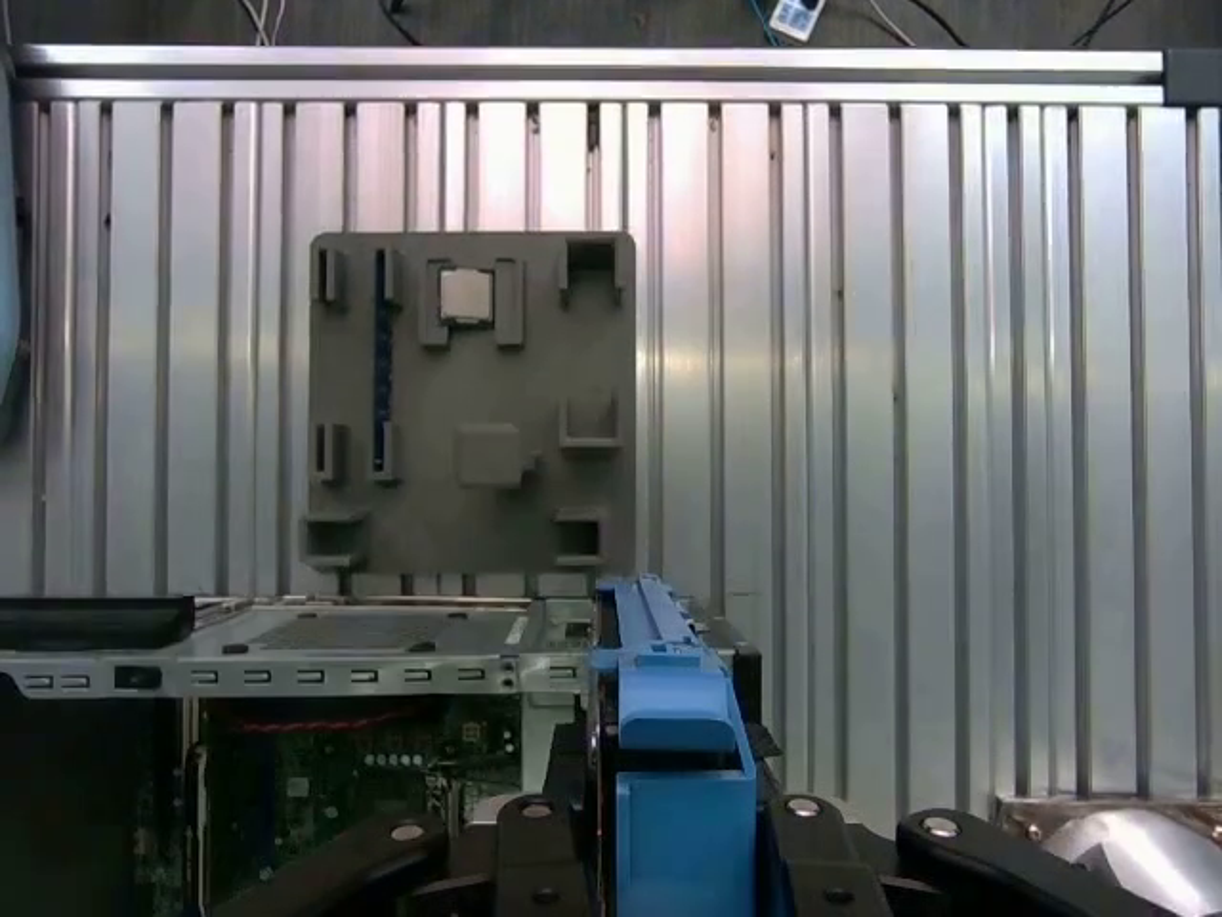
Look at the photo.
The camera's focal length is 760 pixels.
the small square chip at [464, 291] est. width	32 mm.
Distance (the grey fixture plate at [480, 402], the small square chip at [464, 291])	70 mm.
depth at the small square chip at [464, 291]	474 mm.
